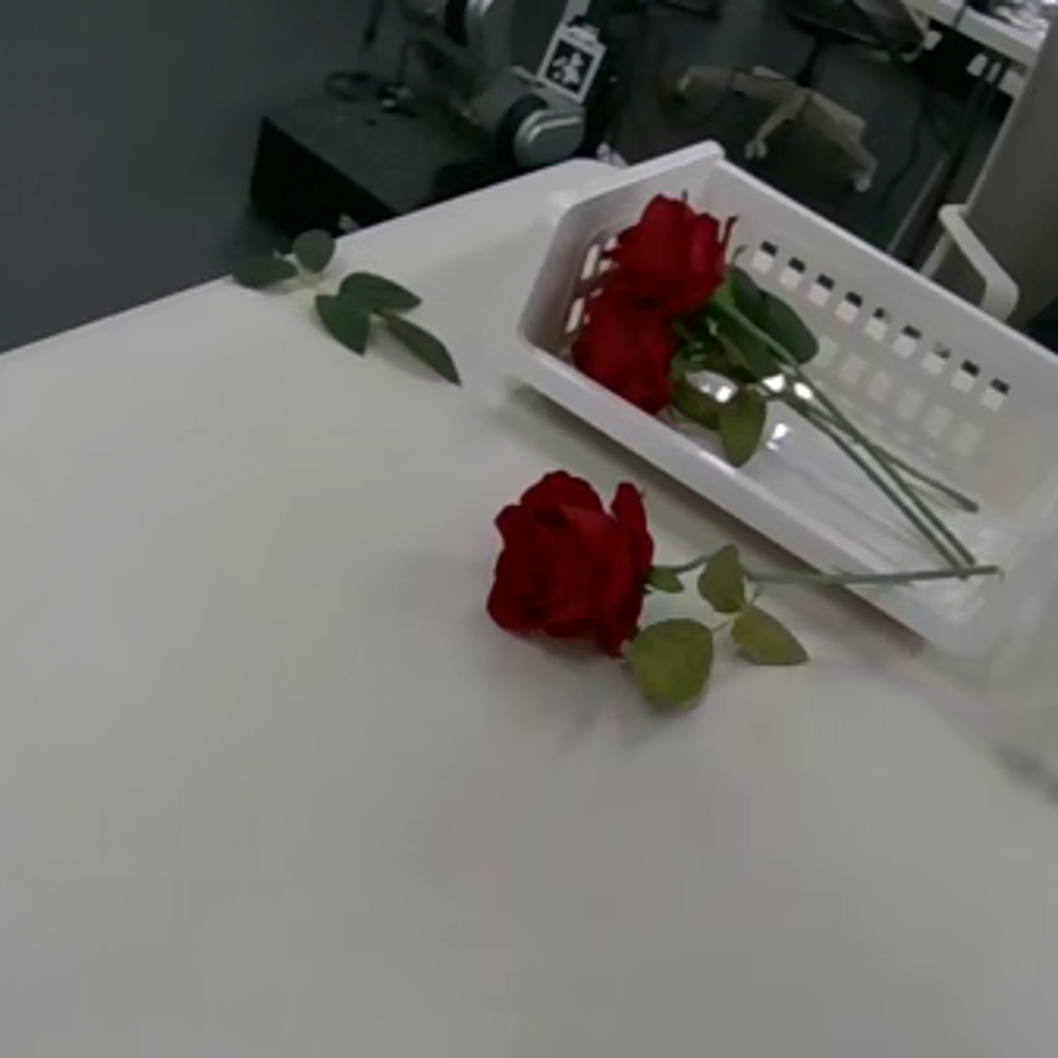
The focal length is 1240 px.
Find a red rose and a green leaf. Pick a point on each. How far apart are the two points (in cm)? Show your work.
Red rose: pixel (563, 560), depth ≈ 59.2 cm
Green leaf: pixel (673, 663), depth ≈ 62.1 cm
Gap in the image plane ≈ 7.4 cm
Depth gap = 62.1 - 59.2 = 2.9 cm
Straight-line distance = √(gap in the image plane² + depth gap²) = √(7.4² + 2.9²) = 7.9 cm
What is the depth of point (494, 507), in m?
0.693
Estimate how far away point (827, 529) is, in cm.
72.4
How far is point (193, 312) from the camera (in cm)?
72.5
